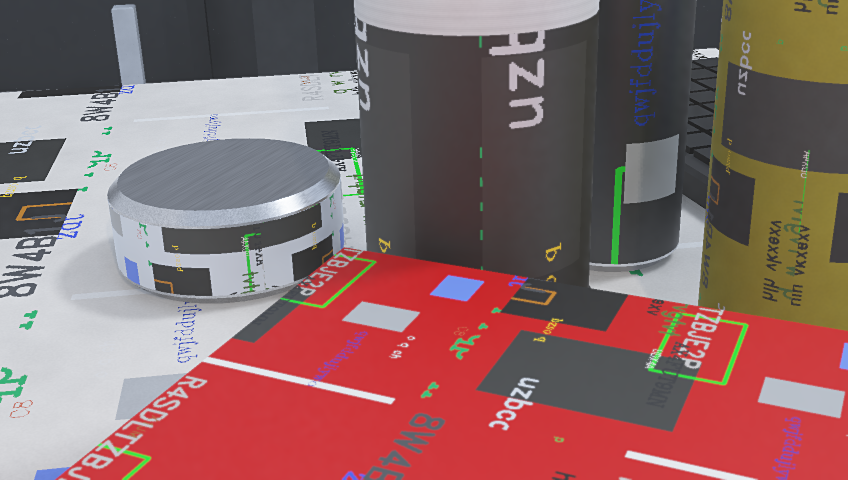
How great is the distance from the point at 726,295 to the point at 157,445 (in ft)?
0.574

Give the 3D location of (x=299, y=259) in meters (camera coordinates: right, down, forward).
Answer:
(-0.044, 0.007, 0.380)

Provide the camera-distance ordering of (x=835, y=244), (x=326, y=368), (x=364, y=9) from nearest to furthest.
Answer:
(x=326, y=368)
(x=364, y=9)
(x=835, y=244)

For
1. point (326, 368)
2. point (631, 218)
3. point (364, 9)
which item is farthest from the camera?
point (631, 218)

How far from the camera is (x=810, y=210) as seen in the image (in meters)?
0.277

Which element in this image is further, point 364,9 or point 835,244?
point 835,244

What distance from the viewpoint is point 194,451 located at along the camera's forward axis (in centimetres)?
18.6

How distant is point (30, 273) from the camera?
0.405 m

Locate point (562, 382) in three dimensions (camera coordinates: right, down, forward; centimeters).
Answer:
(2.6, 2.7, 20.3)

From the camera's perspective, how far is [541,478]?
176 millimetres

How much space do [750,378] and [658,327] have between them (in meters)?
0.025

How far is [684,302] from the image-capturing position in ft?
1.212

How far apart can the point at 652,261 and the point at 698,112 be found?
145mm

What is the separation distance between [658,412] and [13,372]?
224mm

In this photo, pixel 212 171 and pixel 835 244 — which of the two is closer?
pixel 835 244

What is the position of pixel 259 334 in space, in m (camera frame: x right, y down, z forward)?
(-0.034, 0.020, 0.224)

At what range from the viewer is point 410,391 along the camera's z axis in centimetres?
20.2

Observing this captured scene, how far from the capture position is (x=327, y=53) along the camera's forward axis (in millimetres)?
3360

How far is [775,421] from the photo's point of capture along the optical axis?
19.0 cm

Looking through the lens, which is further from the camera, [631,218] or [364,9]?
[631,218]

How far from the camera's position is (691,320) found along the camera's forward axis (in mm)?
224

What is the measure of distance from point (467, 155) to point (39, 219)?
0.266 m

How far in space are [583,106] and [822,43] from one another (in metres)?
0.059
